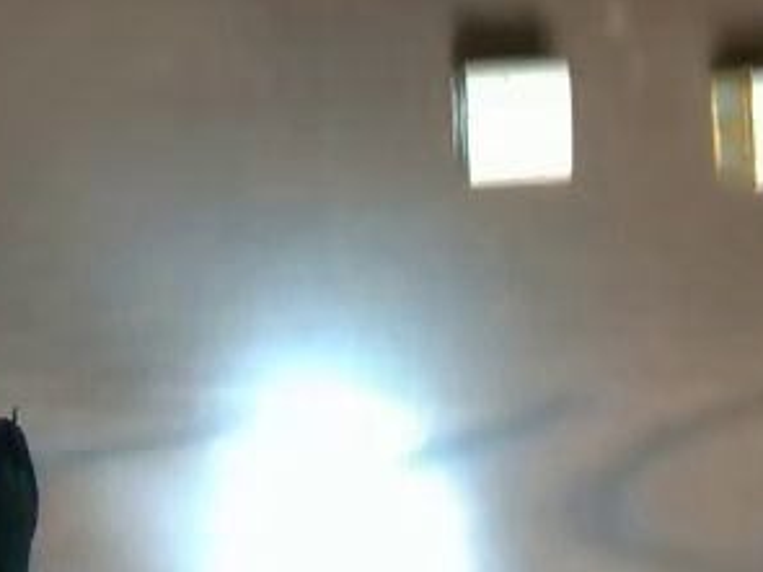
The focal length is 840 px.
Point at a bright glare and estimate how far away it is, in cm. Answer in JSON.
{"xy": [337, 537], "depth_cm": 28.3}
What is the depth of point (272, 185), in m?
0.264
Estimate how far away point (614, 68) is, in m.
0.271
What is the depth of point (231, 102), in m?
0.259
